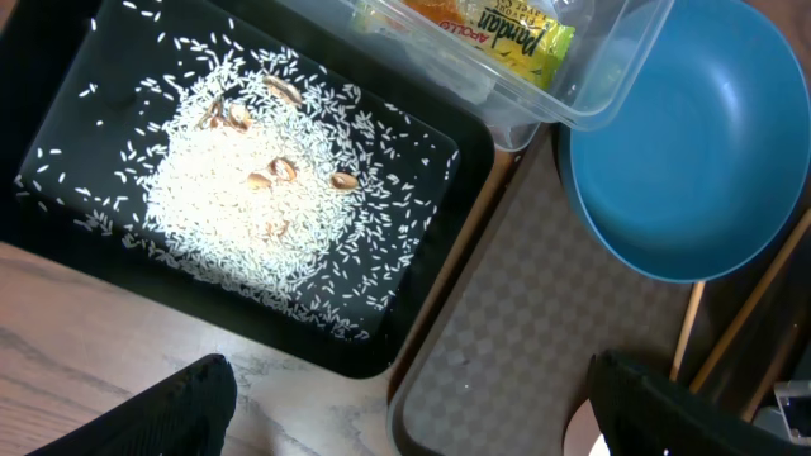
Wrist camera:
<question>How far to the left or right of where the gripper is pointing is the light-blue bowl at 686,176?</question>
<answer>Right by 23.2 centimeters</answer>
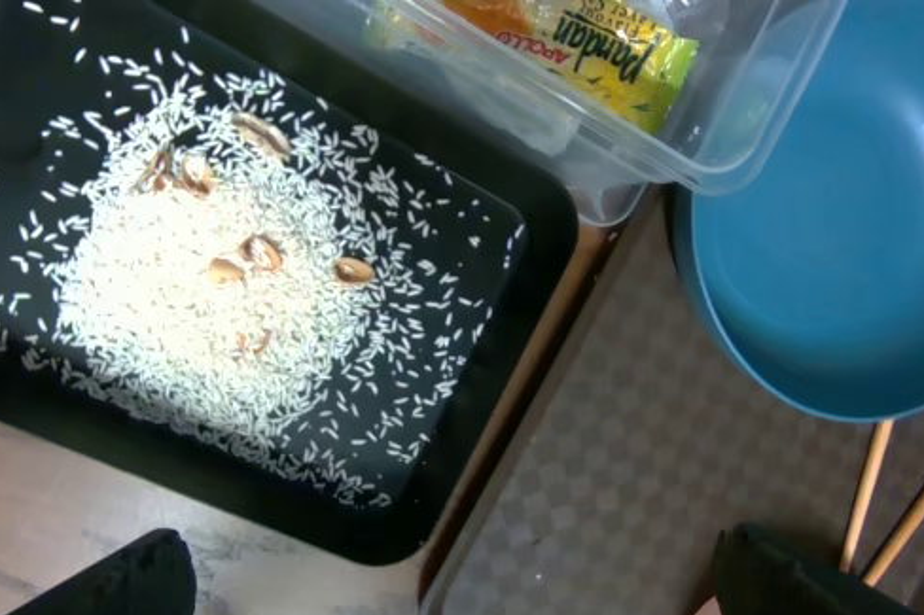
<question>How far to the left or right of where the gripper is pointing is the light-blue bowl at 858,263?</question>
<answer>Right by 22.8 centimeters</answer>
